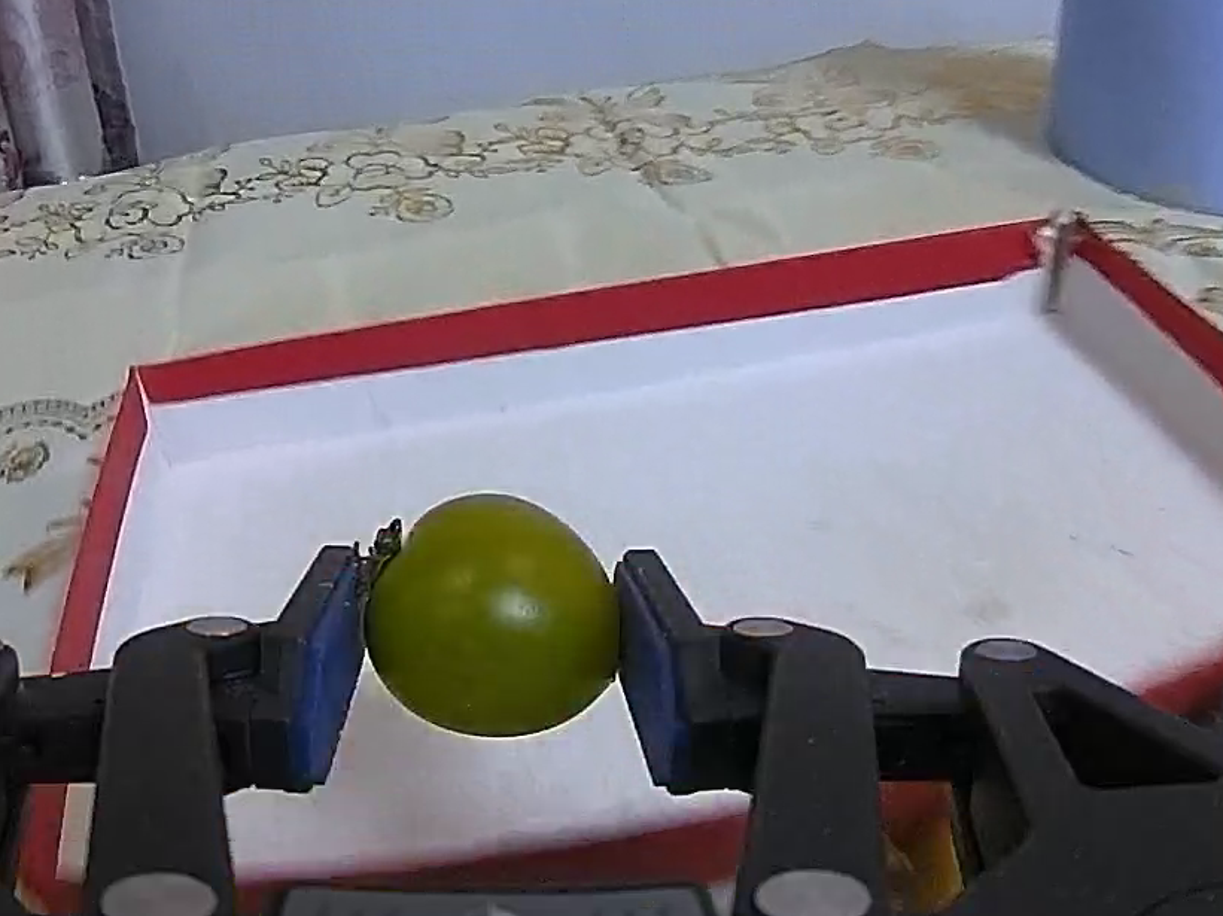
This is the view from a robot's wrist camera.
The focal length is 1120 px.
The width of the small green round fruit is 3.1 cm.
